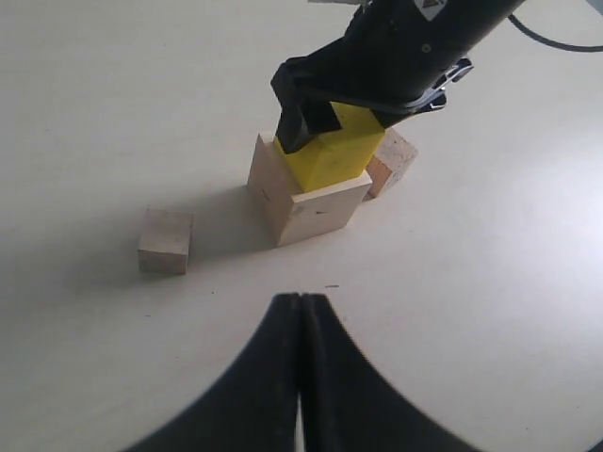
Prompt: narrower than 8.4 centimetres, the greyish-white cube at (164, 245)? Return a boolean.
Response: True

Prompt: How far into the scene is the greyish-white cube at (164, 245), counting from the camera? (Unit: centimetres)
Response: 37.6 centimetres.

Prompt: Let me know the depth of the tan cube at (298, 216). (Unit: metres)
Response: 0.402 metres.

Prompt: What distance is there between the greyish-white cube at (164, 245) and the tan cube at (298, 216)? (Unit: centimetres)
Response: 11.4 centimetres.

